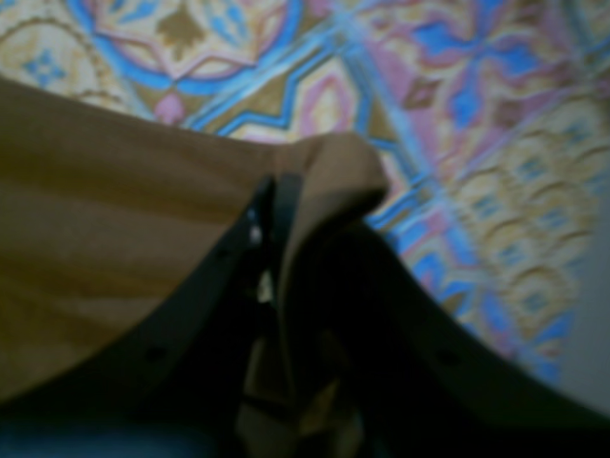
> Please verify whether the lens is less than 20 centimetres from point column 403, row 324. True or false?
true
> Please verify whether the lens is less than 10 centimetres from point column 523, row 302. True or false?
false
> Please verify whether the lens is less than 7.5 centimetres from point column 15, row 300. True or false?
false
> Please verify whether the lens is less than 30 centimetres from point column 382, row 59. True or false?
true
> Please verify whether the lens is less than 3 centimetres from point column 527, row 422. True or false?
false
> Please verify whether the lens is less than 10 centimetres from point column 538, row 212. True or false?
false
